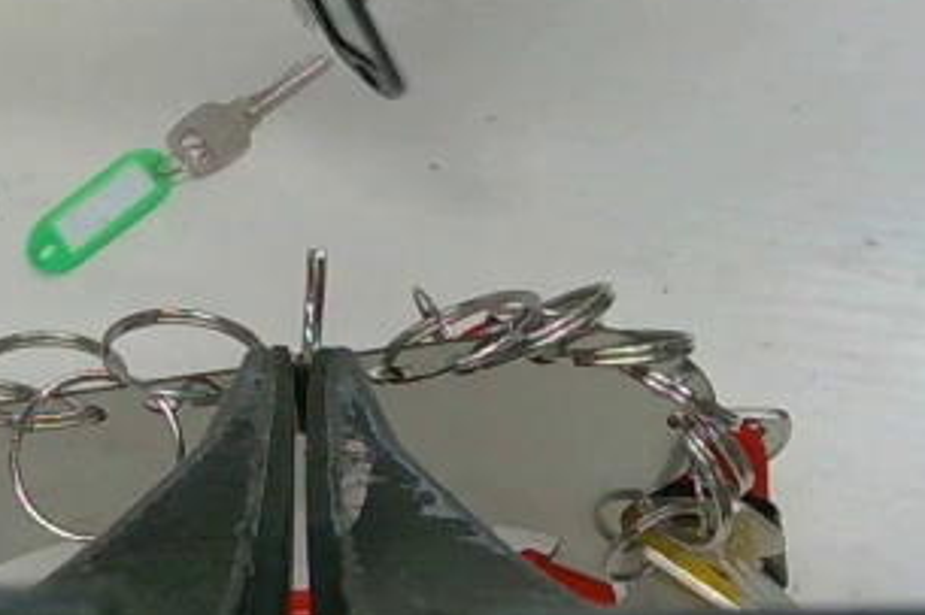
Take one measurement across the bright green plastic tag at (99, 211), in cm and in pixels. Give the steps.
Real span ≈ 4.8 cm
Edges: (31, 262), (167, 161)
Span in the image = √((167 - 31)² + (262 - 161)²) = 169 px
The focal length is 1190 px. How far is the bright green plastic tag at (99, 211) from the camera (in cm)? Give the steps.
Depth = focal length × real span / span in the image = 1190 × 4.8 / 169 = 33.8 cm
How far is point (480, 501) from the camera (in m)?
0.166
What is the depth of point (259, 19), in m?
0.368
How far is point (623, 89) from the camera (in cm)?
30.7
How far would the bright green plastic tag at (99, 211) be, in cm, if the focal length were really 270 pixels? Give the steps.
Depth = focal length × real span / span in the image = 270 × 4.8 / 169 = 7.7 cm
